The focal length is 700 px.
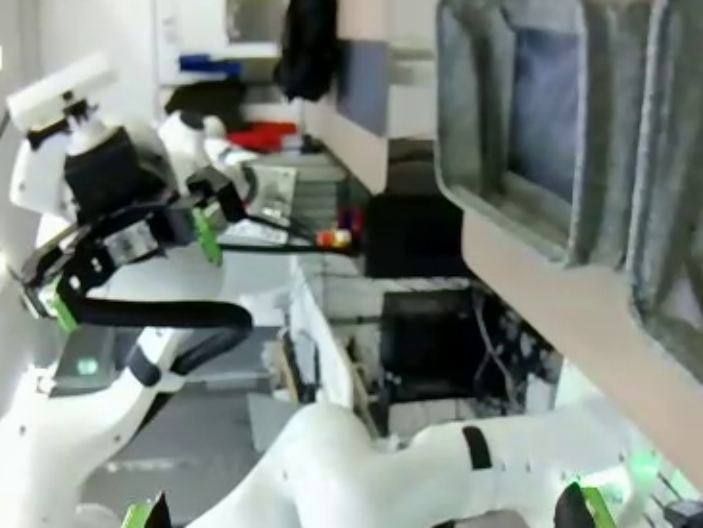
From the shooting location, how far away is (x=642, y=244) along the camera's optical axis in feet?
1.399

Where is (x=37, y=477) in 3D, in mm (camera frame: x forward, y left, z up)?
(637, 314, -210)

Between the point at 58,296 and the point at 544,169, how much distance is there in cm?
47.9

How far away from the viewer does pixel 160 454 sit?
4.330m

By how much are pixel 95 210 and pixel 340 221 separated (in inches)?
64.25

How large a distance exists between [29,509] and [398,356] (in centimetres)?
223.0

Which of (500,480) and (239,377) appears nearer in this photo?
(500,480)

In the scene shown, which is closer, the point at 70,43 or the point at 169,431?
the point at 169,431

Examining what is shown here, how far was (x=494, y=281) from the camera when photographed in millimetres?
834

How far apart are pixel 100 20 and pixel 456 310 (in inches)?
162.22

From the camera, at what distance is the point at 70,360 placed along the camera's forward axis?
17.147ft

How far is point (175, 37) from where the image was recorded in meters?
5.417

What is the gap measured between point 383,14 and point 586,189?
127.8 cm

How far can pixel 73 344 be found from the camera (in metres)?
5.419

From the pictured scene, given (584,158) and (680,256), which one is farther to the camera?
(584,158)

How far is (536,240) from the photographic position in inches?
23.43

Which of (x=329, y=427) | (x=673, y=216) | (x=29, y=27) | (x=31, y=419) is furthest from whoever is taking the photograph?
(x=29, y=27)

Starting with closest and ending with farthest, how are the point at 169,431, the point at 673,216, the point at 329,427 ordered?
the point at 673,216
the point at 329,427
the point at 169,431

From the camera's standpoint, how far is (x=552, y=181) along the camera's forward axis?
668 mm

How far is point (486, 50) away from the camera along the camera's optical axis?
0.736 metres

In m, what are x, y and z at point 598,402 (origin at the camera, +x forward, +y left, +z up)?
(0.829, -0.307, -0.166)

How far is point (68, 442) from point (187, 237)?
13.70 inches

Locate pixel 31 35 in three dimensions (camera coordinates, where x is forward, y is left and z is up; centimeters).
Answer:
(503.4, 249.7, 186.5)
